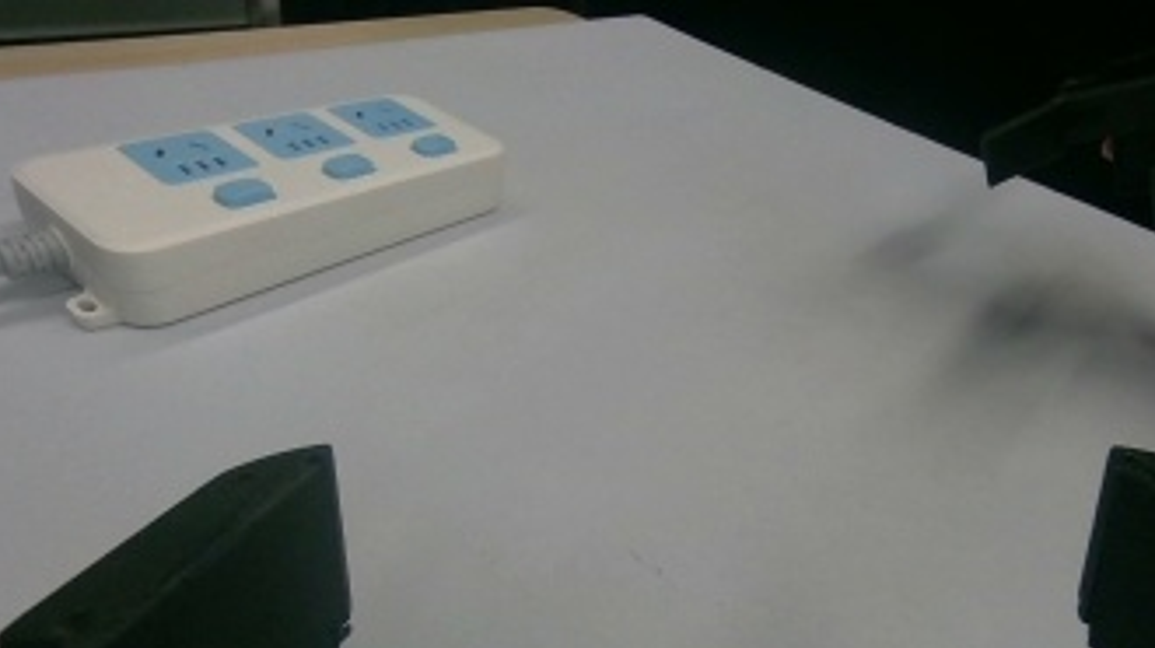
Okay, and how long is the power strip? 160 millimeters
